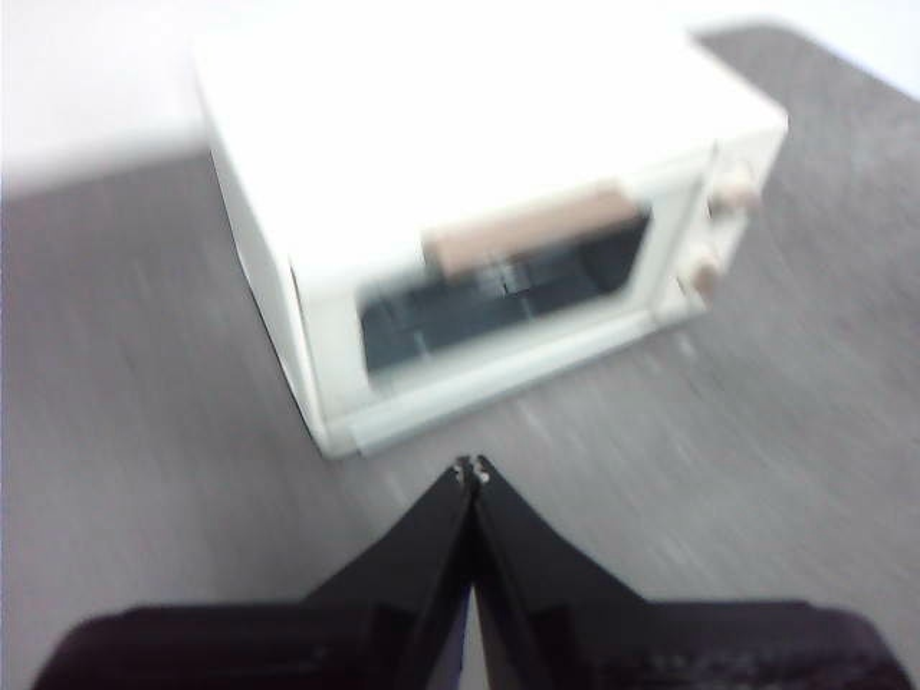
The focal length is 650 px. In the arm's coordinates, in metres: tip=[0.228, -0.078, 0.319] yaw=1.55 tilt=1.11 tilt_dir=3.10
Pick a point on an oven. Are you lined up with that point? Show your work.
Oven: at (489, 216)
Going straight down, the gripper lands: below the picture
Gap right in the picture ≈ 0.016 m
Gap up in the picture ≈ 0.252 m
Picture right, in the arm's axes = (cos(yaw), sin(yaw)) = (cos(1.55), sin(1.55)) = (0.021, 1.000)
Picture up, in the arm's axes = (-sin(yaw), cos(yaw)) = (-1.000, 0.021)
Move = gap right × picture right + gap up × picture up = 0.016 × (0.021, 1.000) + 0.252 × (-1.000, 0.021) = (-0.252, 0.021) m
Goal = tip + move = (0.228, -0.078) + (-0.252, 0.021) = (-0.024, -0.057) m
Distance to move = √((-0.252)² + 0.021²) = 0.253 m
Lined up (within 0.02 m)? 0.253 ≥ 0.02, so no
